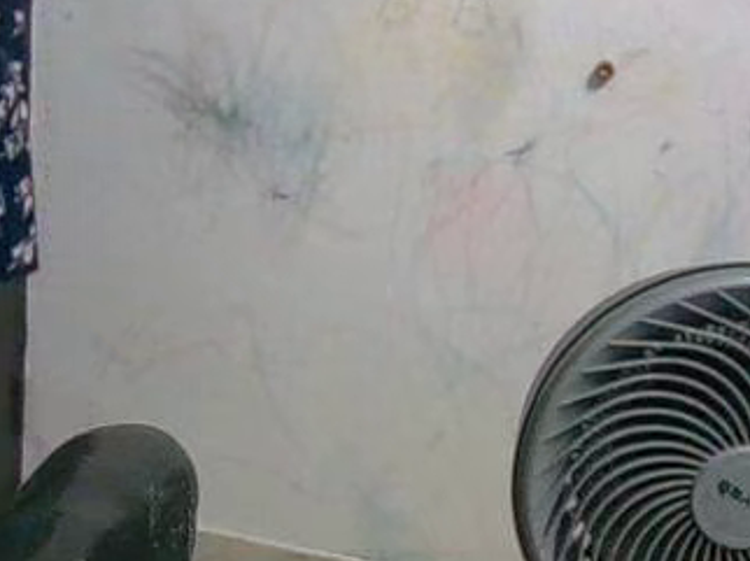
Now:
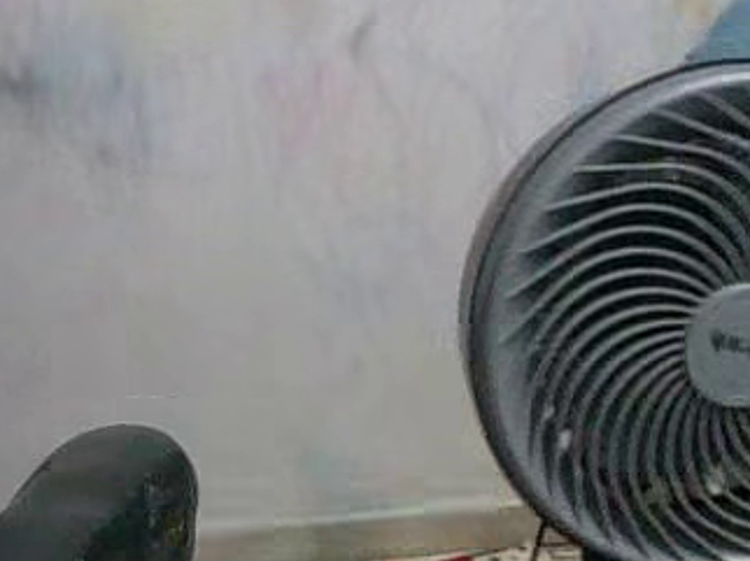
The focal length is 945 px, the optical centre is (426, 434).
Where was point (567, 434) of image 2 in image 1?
[580, 526]
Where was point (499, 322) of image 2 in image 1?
[547, 422]
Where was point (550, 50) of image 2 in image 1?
[690, 205]
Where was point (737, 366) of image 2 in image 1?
[735, 512]
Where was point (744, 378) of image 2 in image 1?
[739, 524]
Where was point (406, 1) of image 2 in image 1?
[573, 131]
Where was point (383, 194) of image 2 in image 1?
[506, 290]
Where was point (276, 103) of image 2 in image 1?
[435, 188]
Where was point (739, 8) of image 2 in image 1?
out of view
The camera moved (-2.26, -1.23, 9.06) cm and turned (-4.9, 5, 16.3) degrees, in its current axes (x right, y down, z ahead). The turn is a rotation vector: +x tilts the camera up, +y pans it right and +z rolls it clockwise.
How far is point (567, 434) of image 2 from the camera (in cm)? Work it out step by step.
In image 1: (580, 526)
Lens distortion: small
Without the rotation = (580, 526) rotated by (4.9, -5, -16.3) degrees = (505, 411)
Shift in x = 505 − 567 = -62 px
Pixels from centre = 505 − 426 = 79 px
Depth = (focal length × move right − pixels from centre × move ahead) / shift = (945 × (-2.26) − 79 × 9.06) / (-62) = (-2135.7 − 715.74) / (-62) = -2851.44 / (-62) = 46.0 cm
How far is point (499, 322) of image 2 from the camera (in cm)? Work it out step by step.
In image 1: (547, 422)
Lens distortion: small
Without the rotation = (547, 422) rotated by (4.9, -5, -16.3) degrees = (446, 320)
Shift in x = 446 − 499 = -53 px
Pixels from centre = 446 − 426 = 20 px
Depth = (focal length × move right − pixels from centre × move ahead) / shift = (945 × (-2.26) − 20 × 9.06) / (-53) = (-2135.7 − 181.2) / (-53) = -2316.9 / (-53) = 43.7 cm
